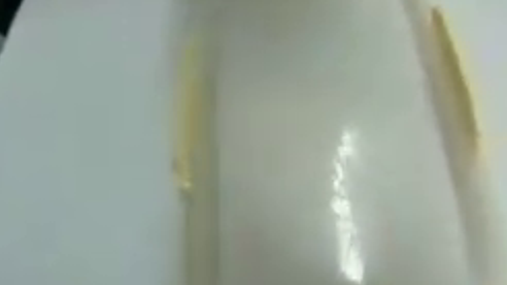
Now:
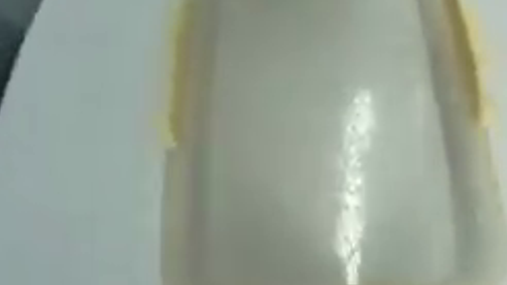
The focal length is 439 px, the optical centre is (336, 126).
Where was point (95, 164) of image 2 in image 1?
[49, 230]
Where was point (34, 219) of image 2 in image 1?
out of view
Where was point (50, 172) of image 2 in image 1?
[8, 241]
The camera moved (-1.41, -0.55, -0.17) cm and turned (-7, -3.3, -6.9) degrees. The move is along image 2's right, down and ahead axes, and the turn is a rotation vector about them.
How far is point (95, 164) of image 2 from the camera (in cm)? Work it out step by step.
Same point in image 1: (49, 230)
Lens distortion: too large to triangulate
Depth ≈ 16.1 cm
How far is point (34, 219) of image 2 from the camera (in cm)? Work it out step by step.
Same point in image 1: out of view, so can't triangulate
Depth ≈ 15.0 cm
